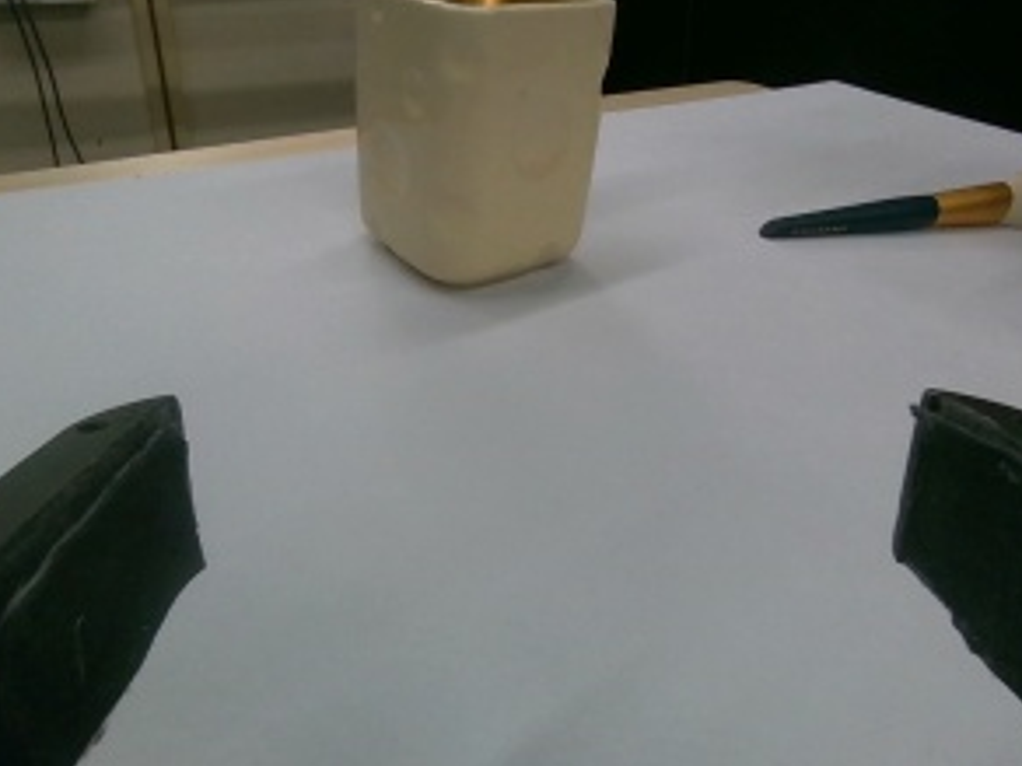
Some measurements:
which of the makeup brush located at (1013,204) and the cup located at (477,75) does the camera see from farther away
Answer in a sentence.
When the makeup brush located at (1013,204) and the cup located at (477,75) are compared by camera distance, the farther is the makeup brush.
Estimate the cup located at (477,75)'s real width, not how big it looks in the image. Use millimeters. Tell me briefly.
The cup located at (477,75) is approximately 96 millimetres in width.
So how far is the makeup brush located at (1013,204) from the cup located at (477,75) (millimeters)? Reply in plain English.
Straight-line distance, the makeup brush located at (1013,204) to the cup located at (477,75): 318 millimetres.
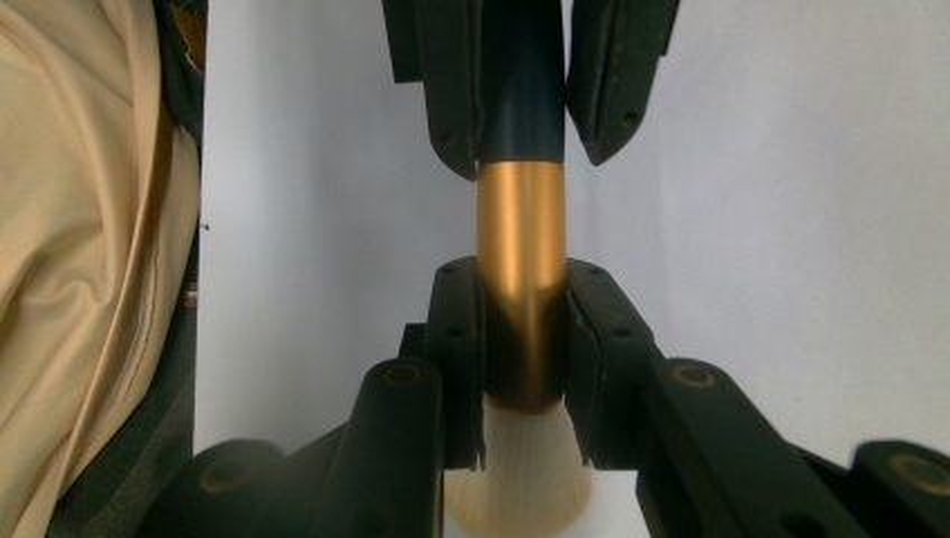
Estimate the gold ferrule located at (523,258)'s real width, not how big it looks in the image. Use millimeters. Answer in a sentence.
The gold ferrule located at (523,258) is approximately 13 millimetres in width.
